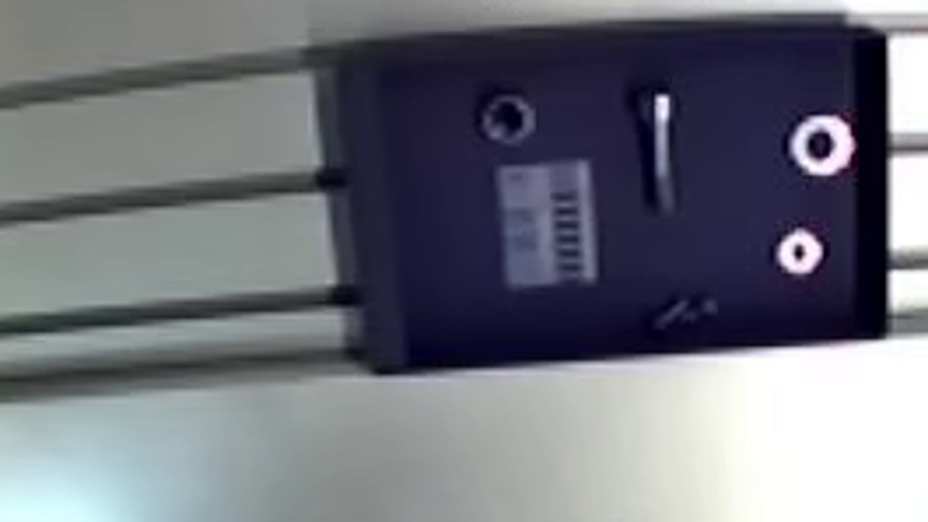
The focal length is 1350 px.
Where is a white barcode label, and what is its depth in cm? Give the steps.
Position in the image: (541, 190)
Edge pixels: (543, 162), (551, 285)
Size in pixels = sqrt((551 - 543)**2 + (285 - 162)**2) = 123 px
Physical size ~ 5.0 cm
Depth = focal length * physical size / size in pixels = 1350 * 5.0 / 123 = 54.9 cm
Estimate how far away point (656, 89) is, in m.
0.507
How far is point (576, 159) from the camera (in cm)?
52.5
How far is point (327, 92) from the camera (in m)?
0.520
